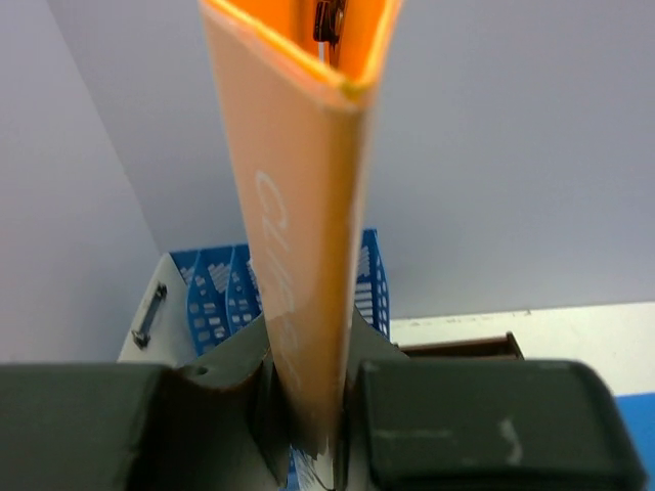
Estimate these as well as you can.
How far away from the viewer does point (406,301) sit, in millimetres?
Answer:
809
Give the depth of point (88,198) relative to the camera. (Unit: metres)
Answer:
0.541
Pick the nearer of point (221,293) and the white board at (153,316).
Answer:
white board at (153,316)
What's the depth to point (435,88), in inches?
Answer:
21.9
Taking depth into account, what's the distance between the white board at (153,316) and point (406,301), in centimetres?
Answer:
48.7
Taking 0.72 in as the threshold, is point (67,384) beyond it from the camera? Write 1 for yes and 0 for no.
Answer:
1
